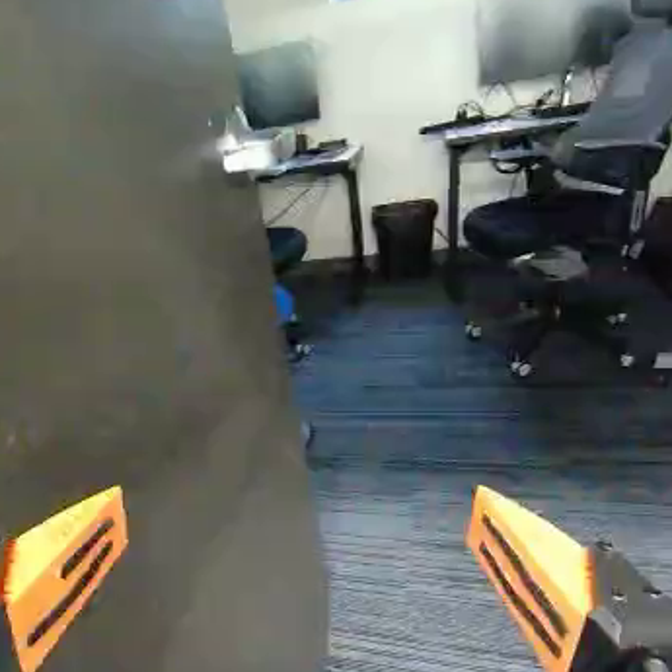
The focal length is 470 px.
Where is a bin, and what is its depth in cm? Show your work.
Location: (404, 234)
Edges: (405, 201), (405, 279)
Size in the image = 279 - 201 = 78 px
True size: about 43.7 cm
Distance from the camera = focal length * true size / size in the image = 470 * 43.7 / 78 = 263.3 cm
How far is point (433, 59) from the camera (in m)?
2.359
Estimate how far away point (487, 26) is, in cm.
216.5
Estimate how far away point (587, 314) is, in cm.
203.1
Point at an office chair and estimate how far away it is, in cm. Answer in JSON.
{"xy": [600, 123], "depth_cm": 156.5}
